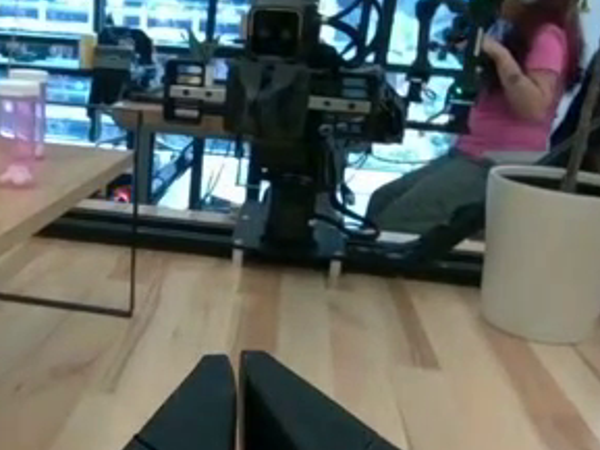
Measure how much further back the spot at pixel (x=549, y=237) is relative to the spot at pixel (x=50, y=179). Roughly 219 mm
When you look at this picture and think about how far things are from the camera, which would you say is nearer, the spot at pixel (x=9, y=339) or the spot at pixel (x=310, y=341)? The spot at pixel (x=9, y=339)
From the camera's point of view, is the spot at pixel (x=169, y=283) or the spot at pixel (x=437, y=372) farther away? The spot at pixel (x=169, y=283)
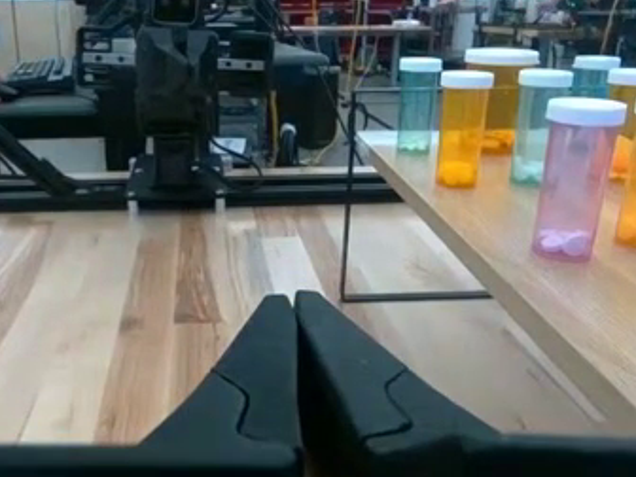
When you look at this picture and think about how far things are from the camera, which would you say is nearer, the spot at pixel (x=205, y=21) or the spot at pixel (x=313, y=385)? The spot at pixel (x=313, y=385)
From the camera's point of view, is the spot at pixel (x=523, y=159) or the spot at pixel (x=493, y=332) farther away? The spot at pixel (x=493, y=332)
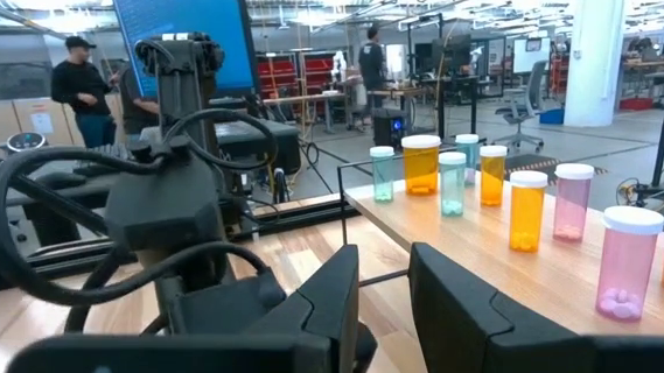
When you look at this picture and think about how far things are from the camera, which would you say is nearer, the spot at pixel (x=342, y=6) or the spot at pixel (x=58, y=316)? The spot at pixel (x=58, y=316)
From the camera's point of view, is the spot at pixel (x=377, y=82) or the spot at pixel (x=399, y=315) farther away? The spot at pixel (x=377, y=82)
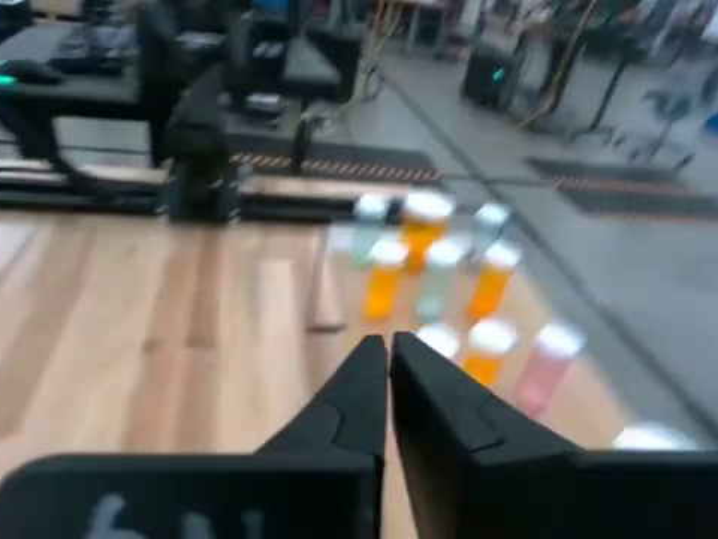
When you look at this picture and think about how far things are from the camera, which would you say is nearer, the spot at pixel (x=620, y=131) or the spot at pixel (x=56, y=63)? The spot at pixel (x=56, y=63)
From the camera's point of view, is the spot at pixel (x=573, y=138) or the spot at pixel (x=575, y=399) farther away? The spot at pixel (x=573, y=138)
